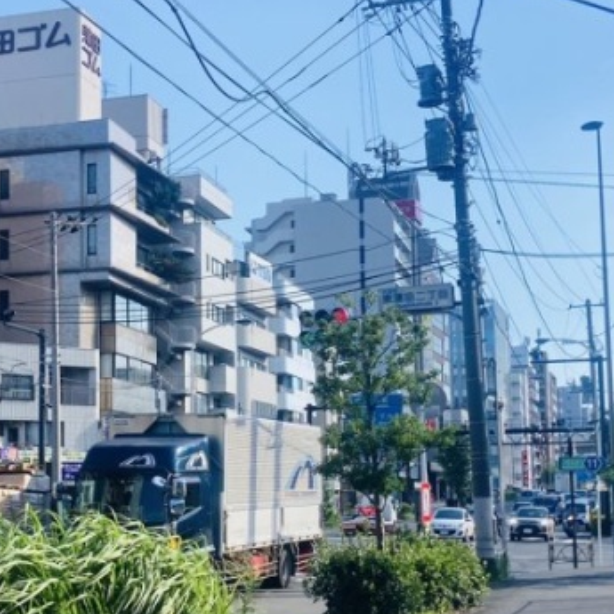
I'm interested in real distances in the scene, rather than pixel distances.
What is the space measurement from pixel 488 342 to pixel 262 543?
5496 cm

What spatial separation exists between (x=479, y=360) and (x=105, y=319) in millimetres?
41858

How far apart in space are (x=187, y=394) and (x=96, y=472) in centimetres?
4732

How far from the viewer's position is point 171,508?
66.6ft

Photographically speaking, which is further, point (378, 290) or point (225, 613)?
point (378, 290)

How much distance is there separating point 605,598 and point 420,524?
382 inches

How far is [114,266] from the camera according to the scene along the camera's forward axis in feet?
200

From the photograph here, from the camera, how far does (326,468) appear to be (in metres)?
21.7

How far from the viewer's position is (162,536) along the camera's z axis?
759 centimetres

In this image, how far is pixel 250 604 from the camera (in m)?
8.62

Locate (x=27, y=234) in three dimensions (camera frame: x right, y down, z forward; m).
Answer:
(-14.51, -3.80, 61.88)

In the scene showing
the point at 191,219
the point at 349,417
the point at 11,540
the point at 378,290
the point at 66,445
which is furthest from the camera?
the point at 191,219

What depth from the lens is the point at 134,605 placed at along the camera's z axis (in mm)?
6713

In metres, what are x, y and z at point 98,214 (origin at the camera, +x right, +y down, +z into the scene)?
(-10.62, -4.72, 61.03)

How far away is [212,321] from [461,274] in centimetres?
5077

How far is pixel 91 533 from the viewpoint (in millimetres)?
7028

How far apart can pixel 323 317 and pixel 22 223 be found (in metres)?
43.5

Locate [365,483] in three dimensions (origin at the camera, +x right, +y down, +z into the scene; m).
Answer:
(1.02, 3.06, 20.78)

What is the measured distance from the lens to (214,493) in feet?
72.4

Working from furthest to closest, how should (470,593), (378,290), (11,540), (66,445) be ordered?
(66,445), (378,290), (470,593), (11,540)

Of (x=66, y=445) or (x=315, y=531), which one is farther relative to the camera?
(x=66, y=445)

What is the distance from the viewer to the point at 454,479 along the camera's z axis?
199 ft

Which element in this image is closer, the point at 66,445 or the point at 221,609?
the point at 221,609
